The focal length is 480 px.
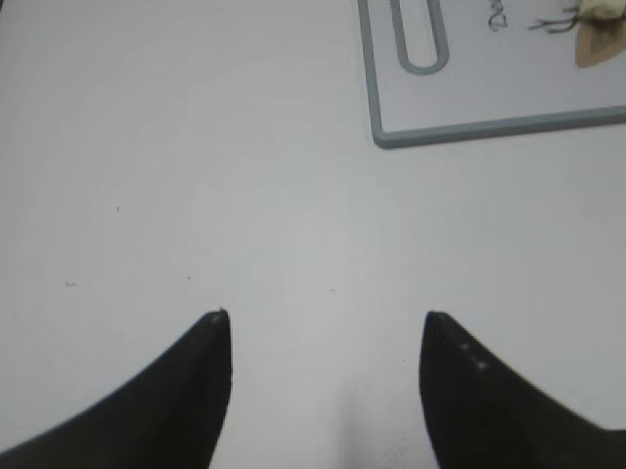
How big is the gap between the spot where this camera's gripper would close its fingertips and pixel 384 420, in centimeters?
19.9

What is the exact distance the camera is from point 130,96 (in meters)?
0.417

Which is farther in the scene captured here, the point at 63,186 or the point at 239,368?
the point at 63,186

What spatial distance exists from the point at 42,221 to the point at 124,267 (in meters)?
0.085

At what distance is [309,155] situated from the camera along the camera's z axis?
372mm

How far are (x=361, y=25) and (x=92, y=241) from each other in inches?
10.98

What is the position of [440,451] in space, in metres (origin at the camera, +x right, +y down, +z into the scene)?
(0.027, 0.050, 0.104)

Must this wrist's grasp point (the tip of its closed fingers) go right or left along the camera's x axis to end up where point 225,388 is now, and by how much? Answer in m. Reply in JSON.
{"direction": "left", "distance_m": 0.024}

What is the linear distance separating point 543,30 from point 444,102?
100 millimetres

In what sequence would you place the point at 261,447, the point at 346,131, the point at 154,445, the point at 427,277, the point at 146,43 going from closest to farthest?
the point at 154,445
the point at 261,447
the point at 427,277
the point at 346,131
the point at 146,43

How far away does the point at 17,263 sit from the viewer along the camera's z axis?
37.0 centimetres

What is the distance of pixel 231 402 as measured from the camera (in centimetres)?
31.0

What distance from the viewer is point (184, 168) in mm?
383

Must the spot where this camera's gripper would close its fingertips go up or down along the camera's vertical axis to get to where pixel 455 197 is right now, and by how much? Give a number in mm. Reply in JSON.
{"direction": "up", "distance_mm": 48}

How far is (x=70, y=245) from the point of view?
14.57 inches

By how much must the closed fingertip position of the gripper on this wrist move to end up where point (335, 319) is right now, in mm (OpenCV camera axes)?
(11, 34, 201)

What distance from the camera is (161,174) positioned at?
383mm

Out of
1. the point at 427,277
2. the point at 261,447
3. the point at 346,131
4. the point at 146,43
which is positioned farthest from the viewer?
the point at 146,43

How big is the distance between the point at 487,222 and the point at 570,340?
0.292ft

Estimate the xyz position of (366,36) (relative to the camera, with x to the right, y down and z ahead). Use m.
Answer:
(0.042, -0.153, 0.402)

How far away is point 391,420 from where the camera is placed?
0.293 m

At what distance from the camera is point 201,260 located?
0.351m

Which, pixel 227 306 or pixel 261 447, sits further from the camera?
pixel 227 306

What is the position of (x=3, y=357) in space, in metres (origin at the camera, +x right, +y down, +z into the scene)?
(-0.221, 0.098, 0.343)

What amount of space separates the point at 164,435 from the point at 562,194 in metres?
0.327

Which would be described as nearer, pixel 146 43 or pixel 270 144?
pixel 270 144

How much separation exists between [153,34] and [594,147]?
1.240ft
